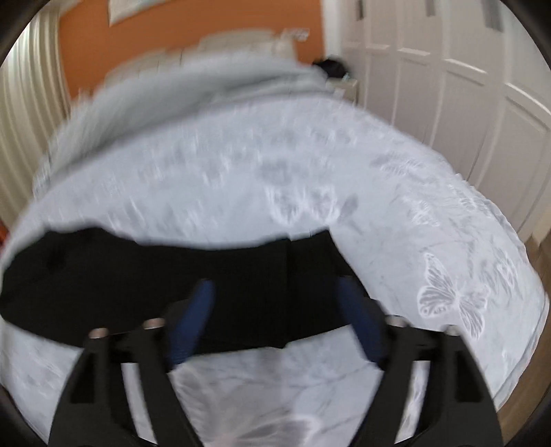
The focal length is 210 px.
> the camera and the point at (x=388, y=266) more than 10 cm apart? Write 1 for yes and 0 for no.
1
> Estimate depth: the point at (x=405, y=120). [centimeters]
That's 110.1 cm.
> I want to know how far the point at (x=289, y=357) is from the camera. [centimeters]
Approximately 16.8 cm.
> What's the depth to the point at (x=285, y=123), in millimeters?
Roughly 578 mm from the viewpoint.
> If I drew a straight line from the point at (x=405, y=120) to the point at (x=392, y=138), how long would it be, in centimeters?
Somewhere around 94.7 cm.
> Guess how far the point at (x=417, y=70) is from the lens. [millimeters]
Approximately 807 mm.
